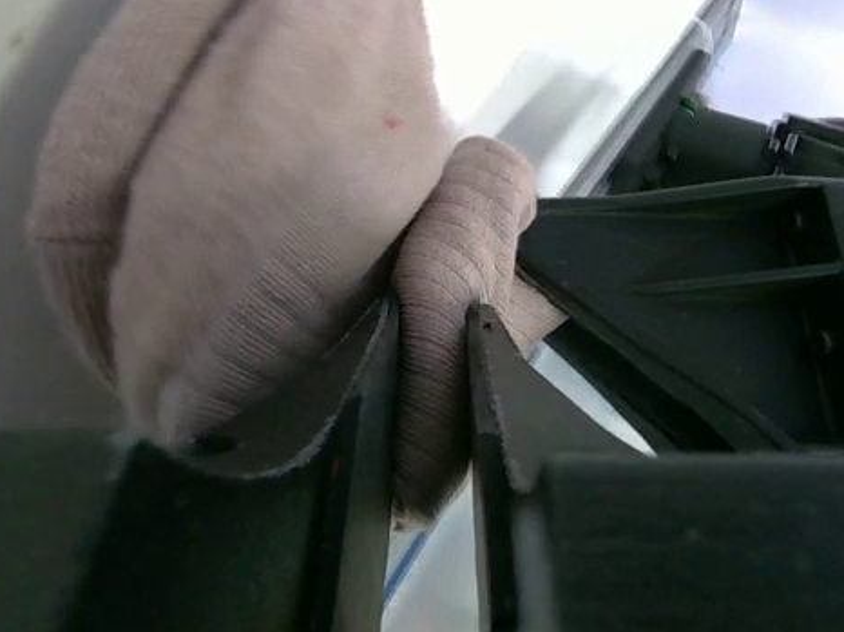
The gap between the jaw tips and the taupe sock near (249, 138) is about 2.7 in.
